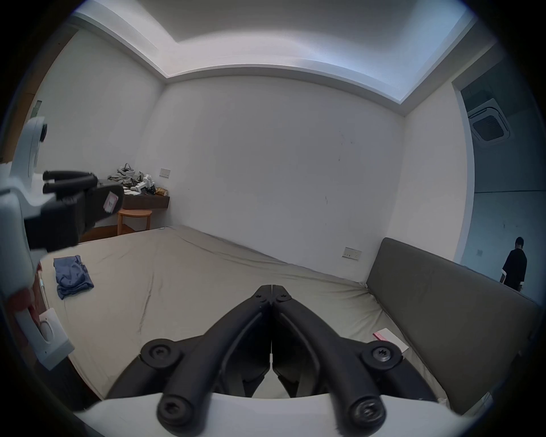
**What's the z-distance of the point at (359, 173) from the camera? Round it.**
roughly 131 cm

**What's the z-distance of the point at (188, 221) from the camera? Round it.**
roughly 159 cm

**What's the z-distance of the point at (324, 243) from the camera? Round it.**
roughly 140 cm

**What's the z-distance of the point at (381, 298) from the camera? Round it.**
roughly 98 cm

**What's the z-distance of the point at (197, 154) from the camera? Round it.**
roughly 153 cm

